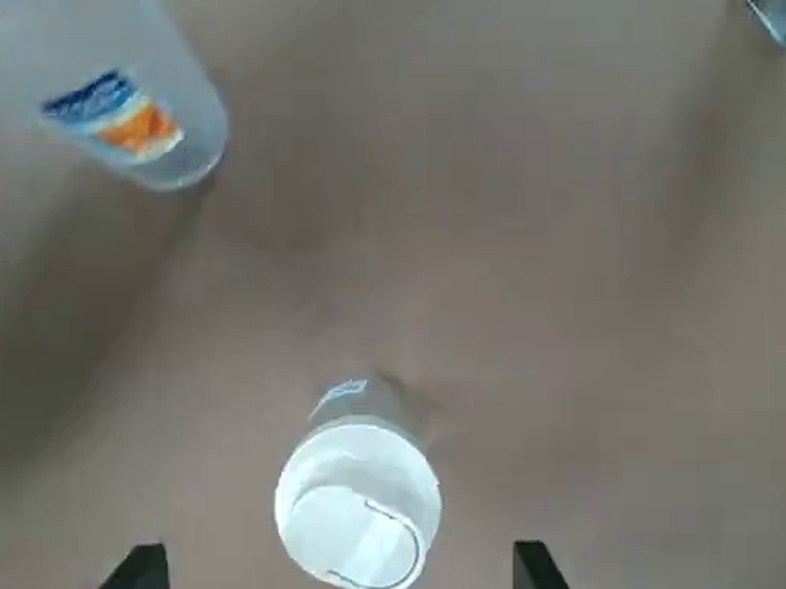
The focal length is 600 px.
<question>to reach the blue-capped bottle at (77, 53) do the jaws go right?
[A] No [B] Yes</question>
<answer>A</answer>
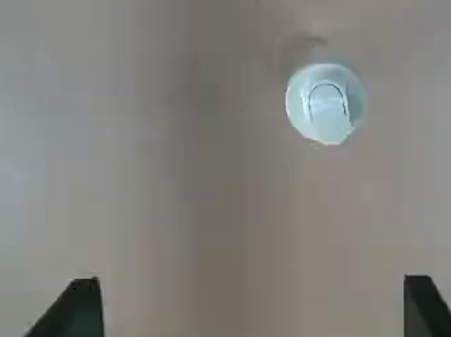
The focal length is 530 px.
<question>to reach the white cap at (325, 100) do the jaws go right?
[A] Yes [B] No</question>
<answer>A</answer>
